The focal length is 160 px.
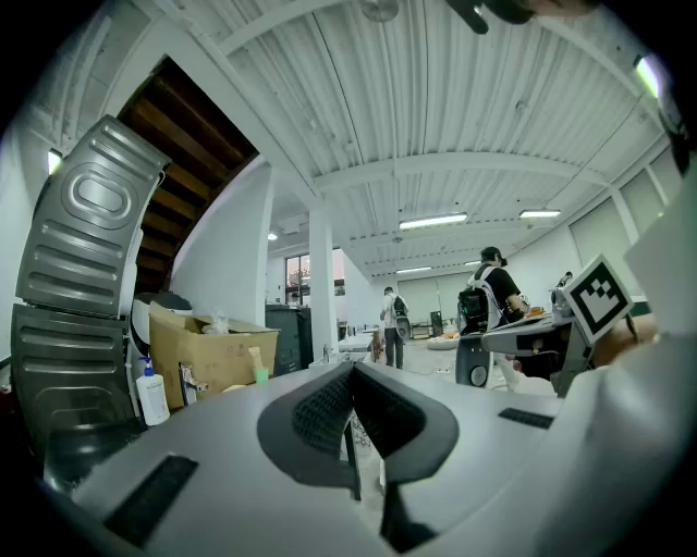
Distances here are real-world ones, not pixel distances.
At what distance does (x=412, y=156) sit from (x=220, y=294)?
2.50m

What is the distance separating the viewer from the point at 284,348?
1.43m

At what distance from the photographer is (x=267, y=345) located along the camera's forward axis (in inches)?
33.02

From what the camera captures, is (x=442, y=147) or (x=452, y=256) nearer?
(x=442, y=147)

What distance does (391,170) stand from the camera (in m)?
1.68

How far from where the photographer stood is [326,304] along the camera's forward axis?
6.147 feet

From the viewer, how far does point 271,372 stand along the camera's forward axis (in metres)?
0.87

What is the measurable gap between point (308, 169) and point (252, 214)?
1018 mm

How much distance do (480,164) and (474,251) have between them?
4.19m

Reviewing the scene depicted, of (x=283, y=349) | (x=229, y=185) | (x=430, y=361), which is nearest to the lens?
(x=283, y=349)

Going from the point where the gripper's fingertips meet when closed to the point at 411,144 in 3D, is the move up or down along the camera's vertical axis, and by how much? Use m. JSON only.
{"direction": "up", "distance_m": 1.605}

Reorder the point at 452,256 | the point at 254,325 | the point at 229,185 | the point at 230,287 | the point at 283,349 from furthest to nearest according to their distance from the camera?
1. the point at 452,256
2. the point at 229,185
3. the point at 283,349
4. the point at 230,287
5. the point at 254,325

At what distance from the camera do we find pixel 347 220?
2.99 metres

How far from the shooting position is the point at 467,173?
183.8cm

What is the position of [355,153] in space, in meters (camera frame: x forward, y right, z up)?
(1.642, 0.047, 1.470)

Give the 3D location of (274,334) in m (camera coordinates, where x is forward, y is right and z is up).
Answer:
(0.912, -0.459, -0.328)

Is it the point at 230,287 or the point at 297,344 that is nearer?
the point at 230,287

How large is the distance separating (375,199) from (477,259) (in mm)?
4516

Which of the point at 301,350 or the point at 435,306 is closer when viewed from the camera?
the point at 301,350

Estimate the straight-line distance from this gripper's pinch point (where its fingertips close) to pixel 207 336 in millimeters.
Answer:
721

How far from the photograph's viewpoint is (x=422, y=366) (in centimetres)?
309.5

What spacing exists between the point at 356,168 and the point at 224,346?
2.15m

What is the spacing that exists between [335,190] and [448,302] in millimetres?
5896

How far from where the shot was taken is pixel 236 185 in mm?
1520

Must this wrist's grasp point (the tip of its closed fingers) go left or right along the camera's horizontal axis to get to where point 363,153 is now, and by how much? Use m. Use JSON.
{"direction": "right", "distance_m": 0.129}

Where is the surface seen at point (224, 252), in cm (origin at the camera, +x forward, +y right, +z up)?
(130.0, -117.1, 25.2)

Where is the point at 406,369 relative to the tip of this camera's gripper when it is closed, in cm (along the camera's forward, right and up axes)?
(292.1, 111.5, -176.8)
